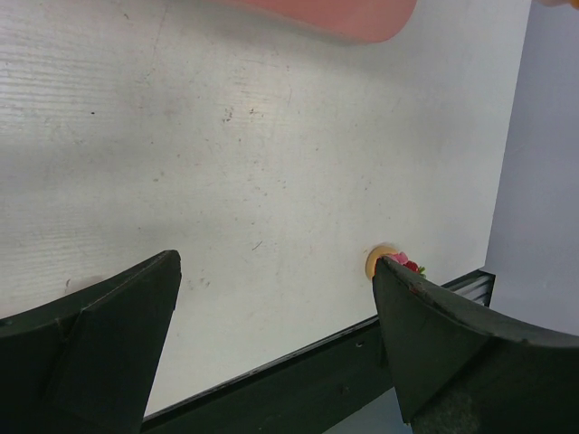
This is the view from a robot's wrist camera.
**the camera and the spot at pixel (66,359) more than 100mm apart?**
nope

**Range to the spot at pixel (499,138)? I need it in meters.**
about 0.68m

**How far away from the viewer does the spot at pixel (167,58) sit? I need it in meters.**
about 0.27m

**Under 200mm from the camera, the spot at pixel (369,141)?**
nope

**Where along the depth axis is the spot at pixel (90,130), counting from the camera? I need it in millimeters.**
about 244mm

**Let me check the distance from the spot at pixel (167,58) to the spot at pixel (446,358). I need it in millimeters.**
about 272mm

